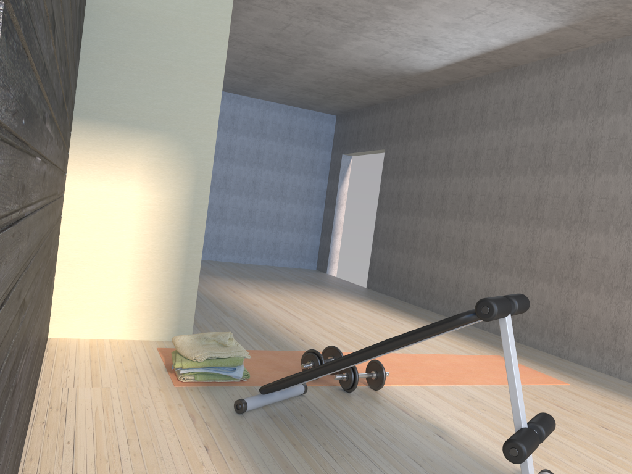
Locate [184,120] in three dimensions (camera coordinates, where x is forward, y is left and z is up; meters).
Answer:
(3.58, 0.86, 0.76)

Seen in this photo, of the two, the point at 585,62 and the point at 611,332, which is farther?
the point at 585,62

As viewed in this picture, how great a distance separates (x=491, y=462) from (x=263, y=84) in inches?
264

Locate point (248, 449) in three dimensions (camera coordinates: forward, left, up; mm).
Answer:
(2178, 269, -846)

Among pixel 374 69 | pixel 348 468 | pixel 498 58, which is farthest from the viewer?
pixel 374 69

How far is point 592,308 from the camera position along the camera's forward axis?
456 centimetres

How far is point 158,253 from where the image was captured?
3.58 m

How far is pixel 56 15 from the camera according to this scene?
1.23 m

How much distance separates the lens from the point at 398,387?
3289mm

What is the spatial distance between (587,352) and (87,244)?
3.97 m

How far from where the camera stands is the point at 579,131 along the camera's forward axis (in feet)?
16.0

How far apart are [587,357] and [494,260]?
1.42 m

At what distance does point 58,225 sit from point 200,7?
167 centimetres

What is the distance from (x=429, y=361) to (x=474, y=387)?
0.57 meters

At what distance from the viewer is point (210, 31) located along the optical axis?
11.8 ft

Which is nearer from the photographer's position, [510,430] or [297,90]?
[510,430]

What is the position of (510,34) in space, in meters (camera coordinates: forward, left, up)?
(4.84, -1.72, 1.79)

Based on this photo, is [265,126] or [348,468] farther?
[265,126]

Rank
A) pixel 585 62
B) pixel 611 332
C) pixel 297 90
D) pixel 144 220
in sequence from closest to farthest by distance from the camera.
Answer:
pixel 144 220 < pixel 611 332 < pixel 585 62 < pixel 297 90

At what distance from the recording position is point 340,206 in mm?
9398

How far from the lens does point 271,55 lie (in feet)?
21.2

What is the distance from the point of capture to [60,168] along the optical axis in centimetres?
241

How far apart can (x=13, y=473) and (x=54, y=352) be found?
163 cm
